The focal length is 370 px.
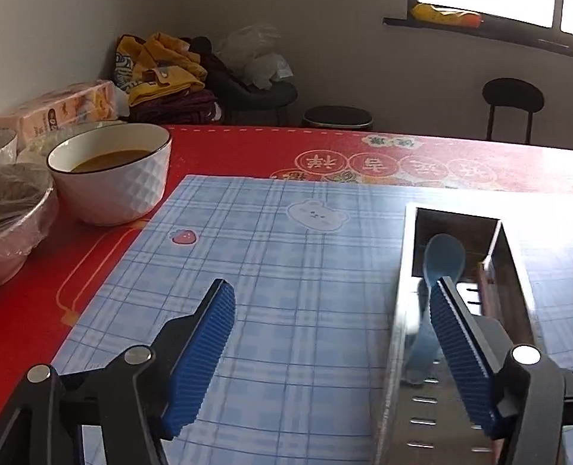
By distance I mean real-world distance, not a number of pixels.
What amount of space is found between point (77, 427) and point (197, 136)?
22.61 inches

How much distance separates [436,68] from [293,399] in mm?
1266

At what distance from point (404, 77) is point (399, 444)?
4.108 feet

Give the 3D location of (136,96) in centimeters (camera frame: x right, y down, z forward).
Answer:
(-33.6, -28.3, 71.5)

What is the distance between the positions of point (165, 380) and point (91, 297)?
0.796 feet

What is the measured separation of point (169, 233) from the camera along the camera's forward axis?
354mm

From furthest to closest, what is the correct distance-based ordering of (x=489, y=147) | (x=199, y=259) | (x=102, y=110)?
(x=102, y=110)
(x=489, y=147)
(x=199, y=259)

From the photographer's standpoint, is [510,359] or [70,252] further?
[70,252]

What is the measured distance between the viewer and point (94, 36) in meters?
0.737

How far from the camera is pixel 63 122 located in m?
0.544

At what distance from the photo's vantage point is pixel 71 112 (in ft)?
1.834

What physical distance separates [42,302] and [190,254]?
147mm

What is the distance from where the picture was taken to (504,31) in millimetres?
1015

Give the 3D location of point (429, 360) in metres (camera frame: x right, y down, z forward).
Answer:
(0.085, 0.081, 0.205)

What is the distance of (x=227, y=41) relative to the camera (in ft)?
3.317

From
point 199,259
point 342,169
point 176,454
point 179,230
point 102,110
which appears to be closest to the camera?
point 176,454

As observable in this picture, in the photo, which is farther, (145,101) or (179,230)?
(145,101)

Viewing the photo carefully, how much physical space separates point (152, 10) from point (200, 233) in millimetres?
994

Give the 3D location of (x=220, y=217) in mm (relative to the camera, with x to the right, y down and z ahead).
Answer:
(-69, -15, 379)

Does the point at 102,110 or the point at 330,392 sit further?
the point at 102,110

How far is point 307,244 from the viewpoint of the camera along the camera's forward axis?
33.8cm

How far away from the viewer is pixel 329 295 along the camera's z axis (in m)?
0.281

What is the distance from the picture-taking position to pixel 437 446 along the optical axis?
168 millimetres
